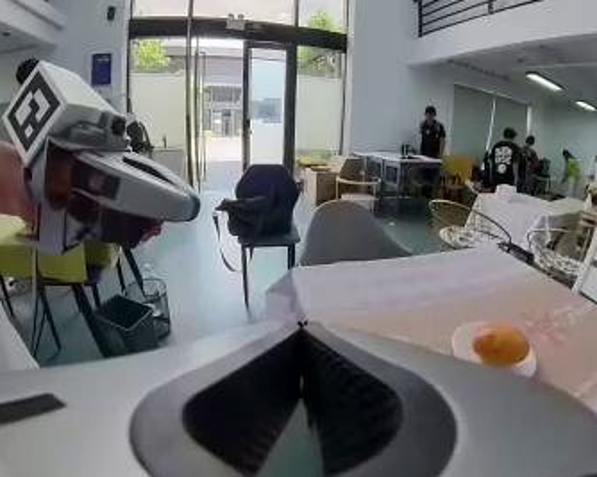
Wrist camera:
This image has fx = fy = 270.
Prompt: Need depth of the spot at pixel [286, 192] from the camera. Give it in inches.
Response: about 71.1 in

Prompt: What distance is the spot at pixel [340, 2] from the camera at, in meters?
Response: about 3.473 m

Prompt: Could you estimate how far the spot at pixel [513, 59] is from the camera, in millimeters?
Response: about 2885 mm

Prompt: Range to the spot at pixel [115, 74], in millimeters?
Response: about 2898 mm

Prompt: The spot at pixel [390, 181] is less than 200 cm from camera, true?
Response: no

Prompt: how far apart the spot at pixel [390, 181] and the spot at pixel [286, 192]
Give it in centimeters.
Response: about 215.5 cm

